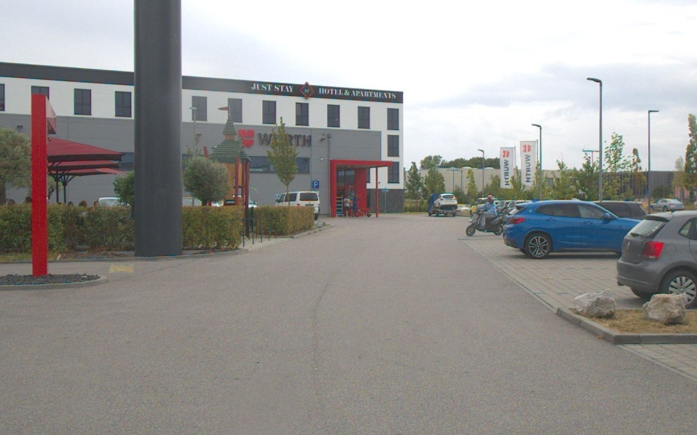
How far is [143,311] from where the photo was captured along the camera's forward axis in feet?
37.5

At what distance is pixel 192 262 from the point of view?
19205 millimetres

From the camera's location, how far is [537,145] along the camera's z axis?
7249 centimetres

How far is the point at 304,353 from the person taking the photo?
8.31m

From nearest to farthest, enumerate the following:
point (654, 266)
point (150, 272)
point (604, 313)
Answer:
point (604, 313), point (654, 266), point (150, 272)

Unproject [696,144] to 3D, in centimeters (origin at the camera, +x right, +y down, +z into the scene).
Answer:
(2532, -509, 5768)

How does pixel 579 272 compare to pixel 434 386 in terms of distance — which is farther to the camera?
pixel 579 272

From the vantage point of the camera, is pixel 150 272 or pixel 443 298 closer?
pixel 443 298

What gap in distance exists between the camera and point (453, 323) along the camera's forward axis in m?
10.4

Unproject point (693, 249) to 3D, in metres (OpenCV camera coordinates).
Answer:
(5.00, 0.44, 11.50)

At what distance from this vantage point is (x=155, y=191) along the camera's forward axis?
67.9 feet

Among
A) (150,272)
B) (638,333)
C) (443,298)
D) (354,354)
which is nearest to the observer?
(354,354)

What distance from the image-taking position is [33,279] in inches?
584

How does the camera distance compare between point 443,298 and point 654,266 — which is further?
point 443,298

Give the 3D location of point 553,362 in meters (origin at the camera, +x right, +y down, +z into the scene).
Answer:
(2.00, 1.35, 7.81)

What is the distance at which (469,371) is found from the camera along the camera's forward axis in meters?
7.35

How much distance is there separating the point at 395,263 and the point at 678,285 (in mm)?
8730

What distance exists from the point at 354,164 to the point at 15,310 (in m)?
53.2

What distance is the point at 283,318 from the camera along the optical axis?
35.3 ft

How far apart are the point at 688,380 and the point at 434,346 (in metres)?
2.64

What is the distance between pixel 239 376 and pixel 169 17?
15.4 m

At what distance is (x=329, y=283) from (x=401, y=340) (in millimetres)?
6244

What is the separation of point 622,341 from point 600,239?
13126 millimetres
